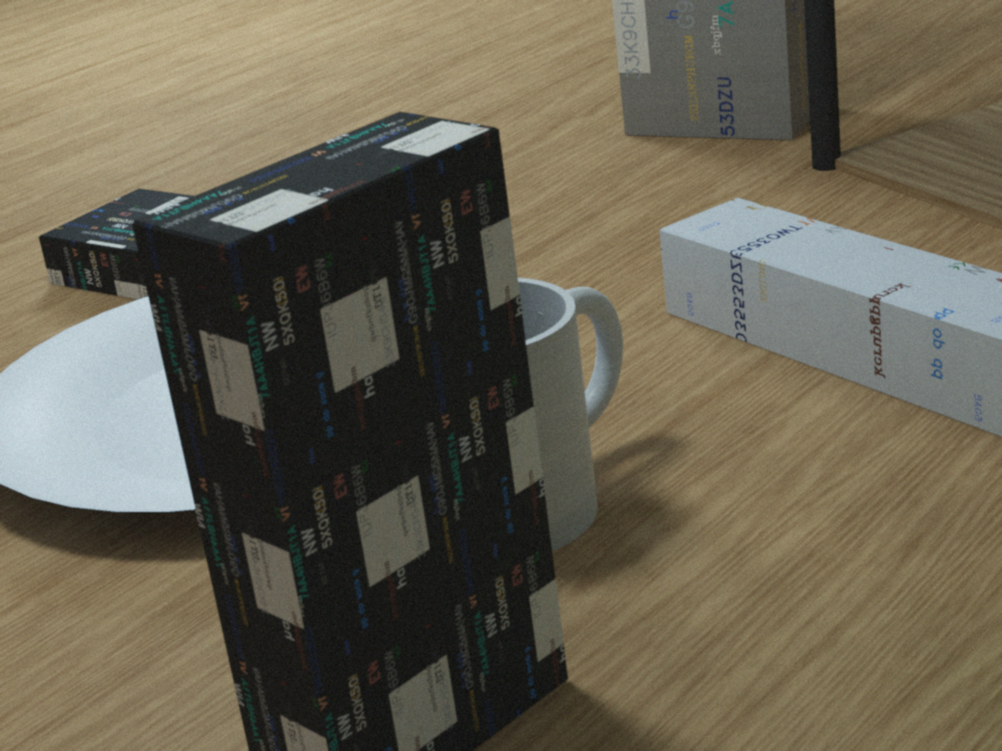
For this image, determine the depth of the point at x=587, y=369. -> 744 mm
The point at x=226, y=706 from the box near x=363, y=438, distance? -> 139 mm
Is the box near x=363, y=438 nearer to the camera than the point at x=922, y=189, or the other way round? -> the box near x=363, y=438
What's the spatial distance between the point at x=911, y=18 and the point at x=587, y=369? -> 535 mm
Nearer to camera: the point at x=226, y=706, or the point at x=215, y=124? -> the point at x=226, y=706
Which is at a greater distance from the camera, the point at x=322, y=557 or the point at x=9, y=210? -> the point at x=9, y=210
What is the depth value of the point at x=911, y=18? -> 1168 mm
